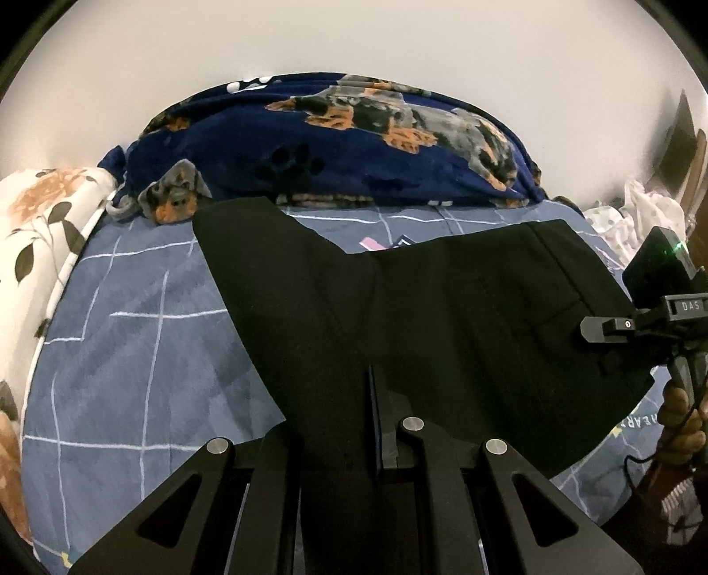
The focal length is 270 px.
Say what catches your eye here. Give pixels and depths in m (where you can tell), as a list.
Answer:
- floral pillow (40,230)
- pink label (376,243)
- navy dog-print blanket (345,146): 0.301 m
- blue grid-lined bed sheet (133,319): 0.197 m
- black pants (443,319): 0.167 m

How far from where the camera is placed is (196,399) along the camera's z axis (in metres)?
0.17

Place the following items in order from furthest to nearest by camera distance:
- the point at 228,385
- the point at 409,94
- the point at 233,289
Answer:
the point at 409,94 → the point at 228,385 → the point at 233,289

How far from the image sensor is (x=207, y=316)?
0.722 ft

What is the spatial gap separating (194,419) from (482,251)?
0.26 meters

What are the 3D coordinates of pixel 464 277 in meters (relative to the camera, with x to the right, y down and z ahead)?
(0.081, -0.016, 0.190)

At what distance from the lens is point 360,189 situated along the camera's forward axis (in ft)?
1.10

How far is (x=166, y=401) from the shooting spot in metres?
0.17

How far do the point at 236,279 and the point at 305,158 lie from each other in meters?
0.25

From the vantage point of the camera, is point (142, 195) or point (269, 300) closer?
point (269, 300)

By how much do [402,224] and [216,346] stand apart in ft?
0.88

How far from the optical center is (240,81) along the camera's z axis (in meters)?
0.31

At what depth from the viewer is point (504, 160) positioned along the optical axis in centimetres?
37.5

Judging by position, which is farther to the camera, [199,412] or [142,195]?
[142,195]

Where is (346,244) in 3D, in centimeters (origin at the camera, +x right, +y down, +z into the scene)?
(-0.9, -6.3, 30.5)

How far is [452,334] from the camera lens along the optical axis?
0.532ft

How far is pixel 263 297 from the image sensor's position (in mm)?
106

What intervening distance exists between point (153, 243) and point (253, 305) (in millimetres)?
278
